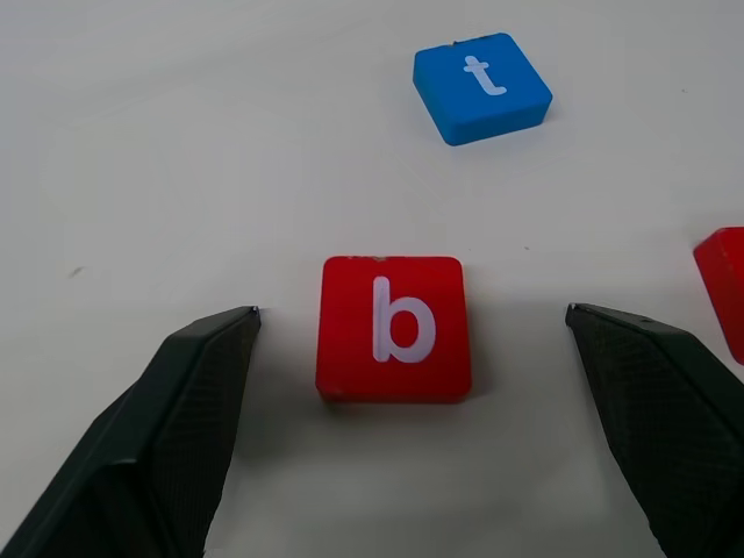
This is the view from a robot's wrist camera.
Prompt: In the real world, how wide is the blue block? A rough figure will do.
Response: about 3 centimeters

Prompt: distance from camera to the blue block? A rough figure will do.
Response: about 12 centimeters

